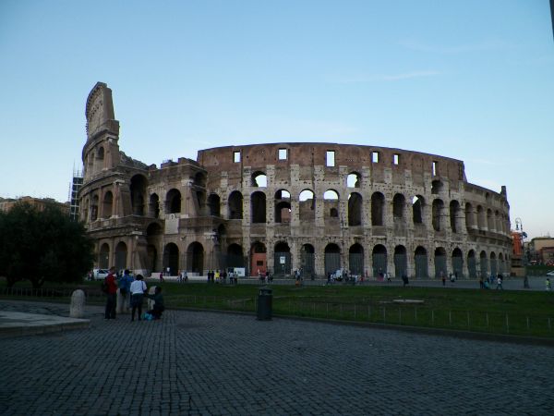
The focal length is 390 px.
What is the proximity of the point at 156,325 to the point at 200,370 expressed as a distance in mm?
5484

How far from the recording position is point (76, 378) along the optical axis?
5586mm

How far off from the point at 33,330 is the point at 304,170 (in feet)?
106

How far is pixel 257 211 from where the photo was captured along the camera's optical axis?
43844 millimetres

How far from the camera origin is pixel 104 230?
4100 centimetres

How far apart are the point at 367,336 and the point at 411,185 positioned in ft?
116

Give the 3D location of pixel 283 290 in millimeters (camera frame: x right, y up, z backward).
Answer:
(357, -4909, -23406)

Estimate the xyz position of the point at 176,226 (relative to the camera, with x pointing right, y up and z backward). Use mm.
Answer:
(-10082, -1812, -39656)

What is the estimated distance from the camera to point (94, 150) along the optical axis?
4628 cm

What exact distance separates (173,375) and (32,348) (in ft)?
12.2

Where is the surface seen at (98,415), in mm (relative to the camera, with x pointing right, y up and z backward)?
(-1908, -2213, -4207)

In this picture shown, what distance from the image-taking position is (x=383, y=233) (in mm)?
40062

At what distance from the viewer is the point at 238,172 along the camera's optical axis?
134 feet

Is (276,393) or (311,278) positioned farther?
(311,278)

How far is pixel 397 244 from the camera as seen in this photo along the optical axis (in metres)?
40.5

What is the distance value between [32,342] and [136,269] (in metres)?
30.7

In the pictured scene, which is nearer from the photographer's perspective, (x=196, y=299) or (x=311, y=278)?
(x=196, y=299)

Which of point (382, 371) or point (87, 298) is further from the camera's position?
point (87, 298)

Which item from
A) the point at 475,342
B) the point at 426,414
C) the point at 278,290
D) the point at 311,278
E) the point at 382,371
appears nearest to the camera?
the point at 426,414

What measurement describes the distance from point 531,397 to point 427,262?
38581 millimetres

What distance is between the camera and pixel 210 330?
10305 mm

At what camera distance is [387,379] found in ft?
19.1

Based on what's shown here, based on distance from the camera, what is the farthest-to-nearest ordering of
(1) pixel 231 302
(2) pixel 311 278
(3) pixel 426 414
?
(2) pixel 311 278 > (1) pixel 231 302 > (3) pixel 426 414
